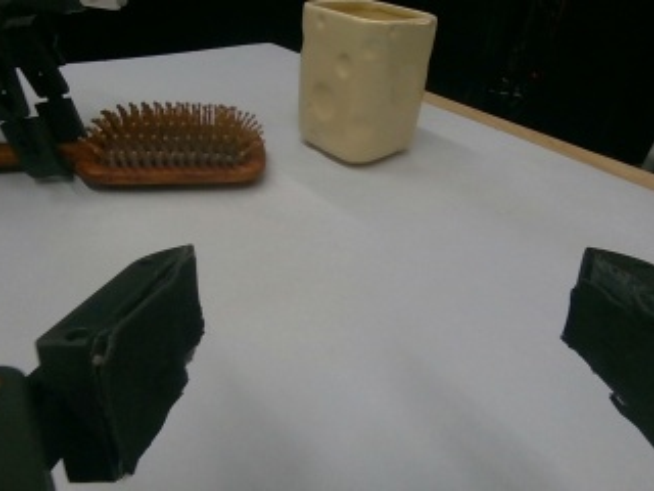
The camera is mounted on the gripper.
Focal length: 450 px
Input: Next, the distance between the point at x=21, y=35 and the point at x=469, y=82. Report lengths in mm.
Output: 1582 millimetres
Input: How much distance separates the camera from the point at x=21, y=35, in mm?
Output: 281 millimetres
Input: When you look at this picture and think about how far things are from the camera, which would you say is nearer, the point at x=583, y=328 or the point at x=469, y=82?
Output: the point at x=583, y=328
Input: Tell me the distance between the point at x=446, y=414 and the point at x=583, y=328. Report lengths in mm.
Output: 112 millimetres
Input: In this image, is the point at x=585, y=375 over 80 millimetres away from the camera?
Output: yes
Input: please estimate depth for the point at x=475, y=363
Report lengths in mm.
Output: 209 millimetres
